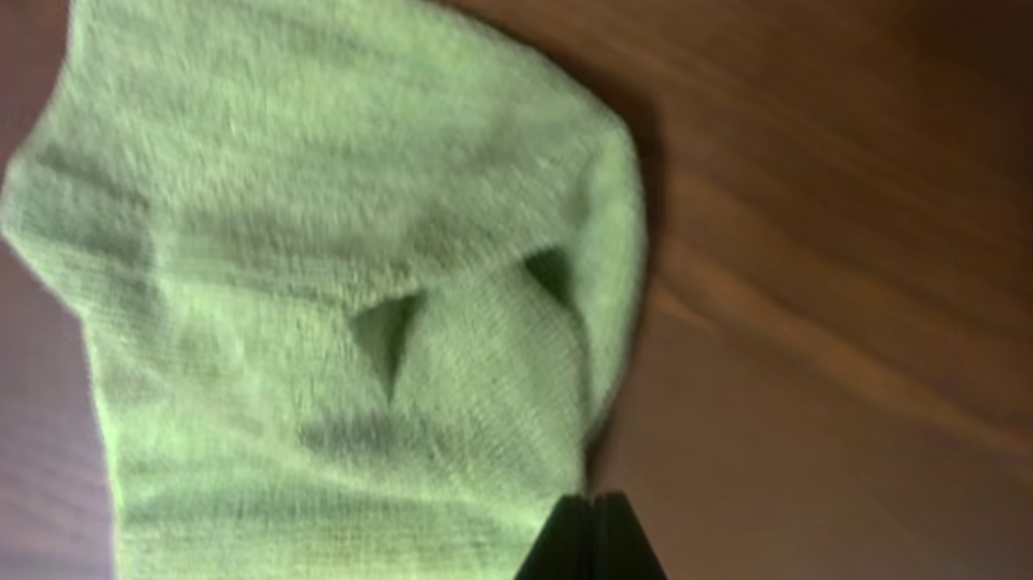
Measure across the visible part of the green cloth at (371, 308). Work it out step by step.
True span ≈ 19.8 cm
Edges: (69, 308), (634, 308)
Span in the image = 634 - 69 = 565 px
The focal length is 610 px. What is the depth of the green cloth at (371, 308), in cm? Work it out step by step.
Distance from the camera = focal length * true span / span in the image = 610 * 19.8 / 565 = 21.4 cm
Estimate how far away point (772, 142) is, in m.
0.23
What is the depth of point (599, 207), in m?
0.21
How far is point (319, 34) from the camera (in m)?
0.21
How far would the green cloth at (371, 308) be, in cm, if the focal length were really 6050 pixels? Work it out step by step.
Distance from the camera = focal length * true span / span in the image = 6050 * 19.8 / 565 = 212.0 cm
